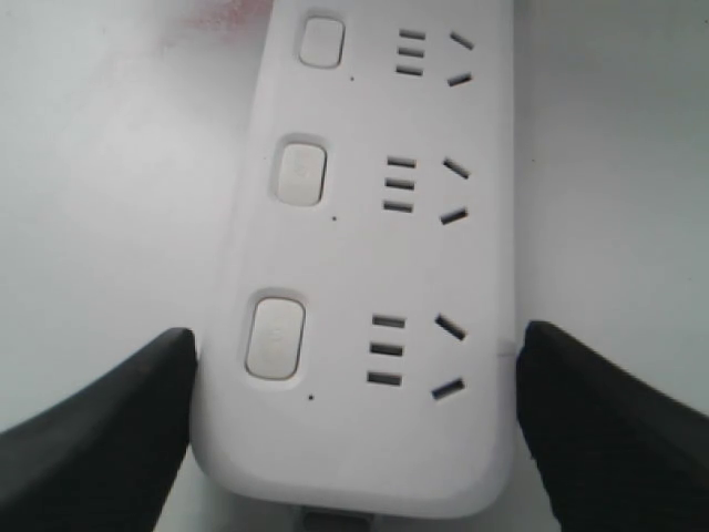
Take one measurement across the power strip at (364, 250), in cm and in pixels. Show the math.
Real size ≈ 6.5 cm
Edge pixels: (224, 240), (513, 262)
Size in the image = √((513 − 224)² + (262 − 240)²) = 290 px
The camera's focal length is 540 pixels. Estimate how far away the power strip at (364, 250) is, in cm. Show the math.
Depth = focal length × real size ÷ size in the image = 540 × 6.5 ÷ 290 = 12.1 cm
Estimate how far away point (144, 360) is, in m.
0.100
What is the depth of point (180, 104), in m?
0.173
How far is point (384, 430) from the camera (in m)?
0.105
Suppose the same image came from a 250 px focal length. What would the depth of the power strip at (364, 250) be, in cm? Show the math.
Depth = focal length × real size ÷ size in the image = 250 × 6.5 ÷ 290 = 5.6 cm
